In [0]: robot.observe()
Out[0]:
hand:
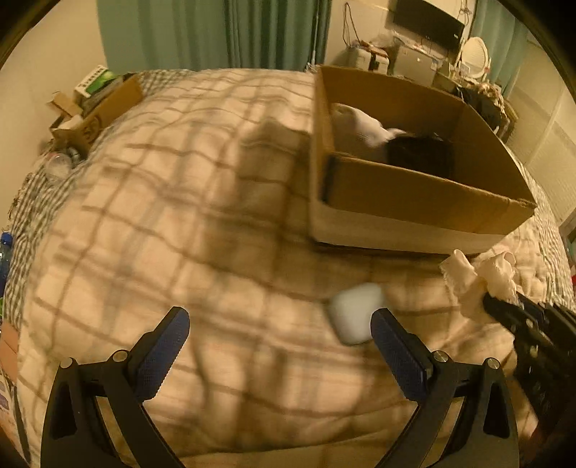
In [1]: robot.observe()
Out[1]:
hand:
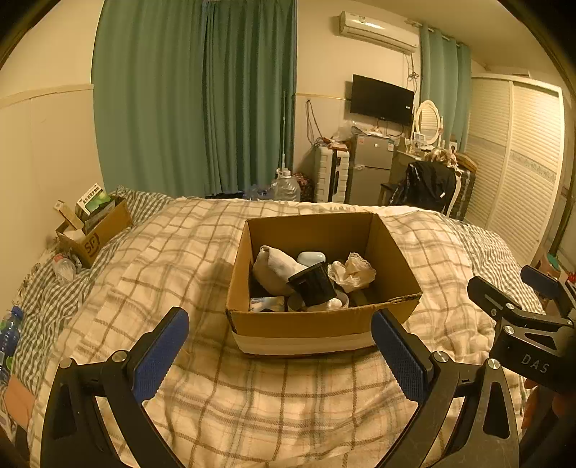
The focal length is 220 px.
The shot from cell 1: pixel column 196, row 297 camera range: 32.8 centimetres
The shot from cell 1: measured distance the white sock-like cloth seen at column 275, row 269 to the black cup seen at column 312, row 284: 6.0 centimetres
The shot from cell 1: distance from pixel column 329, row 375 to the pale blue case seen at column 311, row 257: 19.1 centimetres
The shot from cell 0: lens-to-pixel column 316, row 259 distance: 19.8 centimetres
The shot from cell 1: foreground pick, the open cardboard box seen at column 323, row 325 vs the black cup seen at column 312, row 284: the open cardboard box
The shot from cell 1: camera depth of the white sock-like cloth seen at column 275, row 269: 31.3 centimetres
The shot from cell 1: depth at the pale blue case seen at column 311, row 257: 36.7 centimetres
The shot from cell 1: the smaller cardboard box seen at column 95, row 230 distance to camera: 41.3 centimetres
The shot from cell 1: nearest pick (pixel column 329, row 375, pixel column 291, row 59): pixel column 329, row 375
